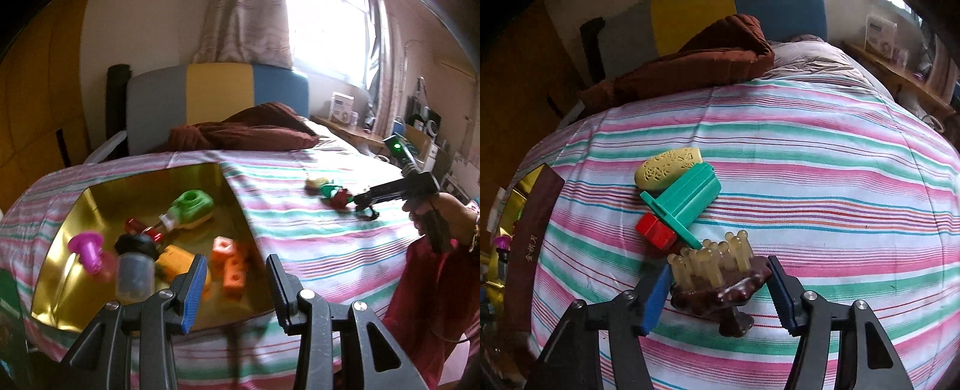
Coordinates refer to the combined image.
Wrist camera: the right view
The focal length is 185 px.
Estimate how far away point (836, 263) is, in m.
0.122
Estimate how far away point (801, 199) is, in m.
0.155
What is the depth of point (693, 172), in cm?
14.7
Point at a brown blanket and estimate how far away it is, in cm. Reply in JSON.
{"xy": [690, 63], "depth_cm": 23.6}
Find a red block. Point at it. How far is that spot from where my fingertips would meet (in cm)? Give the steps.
Where the fingertips would meet: at (720, 261), depth ≈ 12.9 cm
Red block: at (655, 231), depth ≈ 12.1 cm
Ahead = object depth - fingertip depth = 12.1 - 12.9 = -0.8 cm
Right of the fingertips ≈ -4.4 cm
Down from the fingertips ≈ -2.2 cm
Total distance = √(ahead² + right² + down²) = √((-0.8)² + (-4.4)² + (-2.2)²) = 5.0 cm
